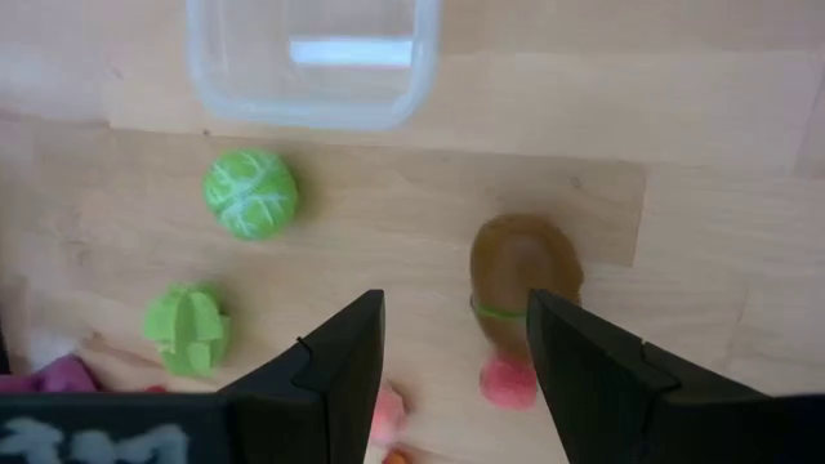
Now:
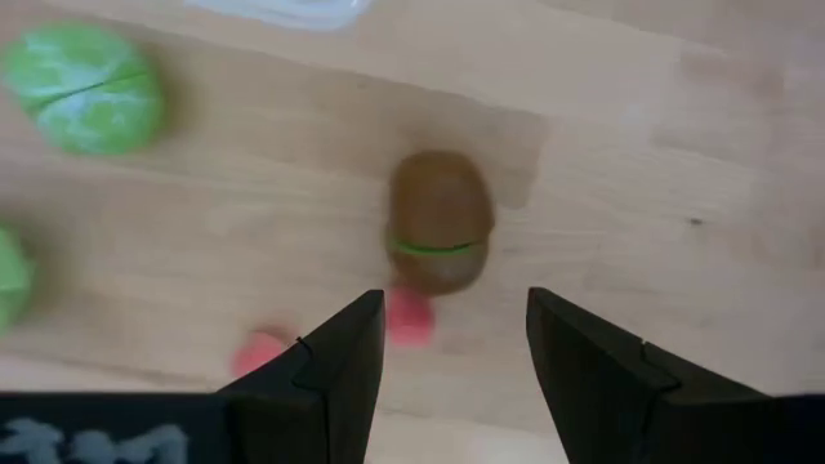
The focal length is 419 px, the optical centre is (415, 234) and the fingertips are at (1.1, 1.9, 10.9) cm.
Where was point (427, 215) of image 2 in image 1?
[503, 279]
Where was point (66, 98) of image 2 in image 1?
[233, 203]
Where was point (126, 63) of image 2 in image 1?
[270, 172]
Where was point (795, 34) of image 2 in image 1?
out of view
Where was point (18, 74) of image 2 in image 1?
[209, 189]
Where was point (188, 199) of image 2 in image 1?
[321, 268]
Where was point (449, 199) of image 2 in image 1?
[526, 261]
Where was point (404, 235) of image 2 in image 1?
[485, 299]
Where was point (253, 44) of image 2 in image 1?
[360, 140]
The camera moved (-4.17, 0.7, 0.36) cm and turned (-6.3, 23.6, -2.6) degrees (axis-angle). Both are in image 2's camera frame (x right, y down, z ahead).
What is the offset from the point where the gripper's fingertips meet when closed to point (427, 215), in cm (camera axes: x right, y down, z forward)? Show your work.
In image 1: (503, 279)
Lens distortion: small
Without the rotation = (503, 279) rotated by (6.3, -23.6, 2.6) degrees = (327, 232)
Shift in x = 327 - 427 = -100 px
Pixels from centre = 327 - 415 = -88 px
Depth = (focal length × move right - pixels from centre × move ahead) / shift = (419 × (-4.17) - (-88) × 0.36) / (-100) = (-1747.23 - (-31.68)) / (-100) = -1715.55 / (-100) = 17.2 cm
Right of the camera = (x - centre x) × depth / focal length = (427 - 415) × 17.2 / 419 = 0.5 cm
Down from the camera = (y - centre y) × depth / focal length = (215 - 234) × 17.2 / 419 = -0.8 cm
Offset = (right, down, depth) - fingertips = (0.5, -0.8, 17.2) - (1.1, 1.9, 10.9) = (-0.6, -2.7, 6.3) cm
Is that point where the fingertips would close? no
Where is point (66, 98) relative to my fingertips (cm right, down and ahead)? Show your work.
In image 1: (233, 203)
Lens distortion: small
Without the rotation = (233, 203) rotated by (6.3, -23.6, 2.6) degrees = (-39, 120)
Shift in x = -39 - 66 = -105 px
Pixels from centre = -39 - 415 = -454 px
Depth = (focal length × move right - pixels from centre × move ahead) / shift = (419 × (-4.17) - (-454) × 0.36) / (-105) = (-1747.23 - (-163.44)) / (-105) = -1583.79 / (-105) = 15.1 cm
Right of the camera ≈ -12.8 cm
Down from the camera ≈ -5.0 cm
Offset = (right, down, depth) - fingertips = (-12.8, -5.0, 15.1) - (1.1, 1.9, 10.9) = (-13.9, -6.9, 4.2) cm
Is that point where the fingertips would close? no
